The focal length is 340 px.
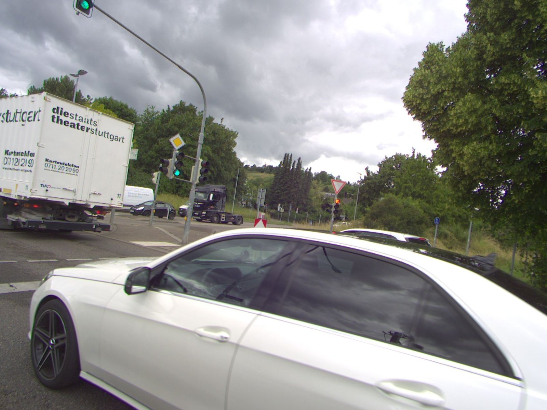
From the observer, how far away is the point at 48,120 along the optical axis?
8419 mm

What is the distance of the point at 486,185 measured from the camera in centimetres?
1113

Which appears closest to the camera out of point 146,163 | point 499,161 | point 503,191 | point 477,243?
point 499,161

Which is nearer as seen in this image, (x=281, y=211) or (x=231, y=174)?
(x=231, y=174)

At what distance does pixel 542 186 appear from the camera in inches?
392

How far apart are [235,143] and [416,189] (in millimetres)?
36757

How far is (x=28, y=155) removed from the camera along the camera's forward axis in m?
8.77

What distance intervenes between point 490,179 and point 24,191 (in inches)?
549

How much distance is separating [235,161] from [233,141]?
5.15 m

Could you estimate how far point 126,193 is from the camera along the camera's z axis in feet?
34.1

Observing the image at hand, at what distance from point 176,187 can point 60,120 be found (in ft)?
161

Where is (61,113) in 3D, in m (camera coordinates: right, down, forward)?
(-5.34, -2.20, 8.66)

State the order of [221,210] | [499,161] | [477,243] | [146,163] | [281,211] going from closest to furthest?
1. [499,161]
2. [477,243]
3. [221,210]
4. [146,163]
5. [281,211]

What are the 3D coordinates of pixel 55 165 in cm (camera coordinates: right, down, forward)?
(-549, -95, 862)

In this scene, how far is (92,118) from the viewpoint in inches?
365

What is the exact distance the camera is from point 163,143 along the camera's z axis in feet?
184

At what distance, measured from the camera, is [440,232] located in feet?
91.8

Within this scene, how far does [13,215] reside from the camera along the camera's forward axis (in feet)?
31.3

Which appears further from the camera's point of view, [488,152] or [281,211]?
[281,211]

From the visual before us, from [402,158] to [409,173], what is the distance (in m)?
11.1

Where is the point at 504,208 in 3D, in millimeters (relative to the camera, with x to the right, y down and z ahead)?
(8067, 110, 11598)

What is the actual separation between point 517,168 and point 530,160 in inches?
18.2

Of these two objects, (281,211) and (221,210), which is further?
(281,211)
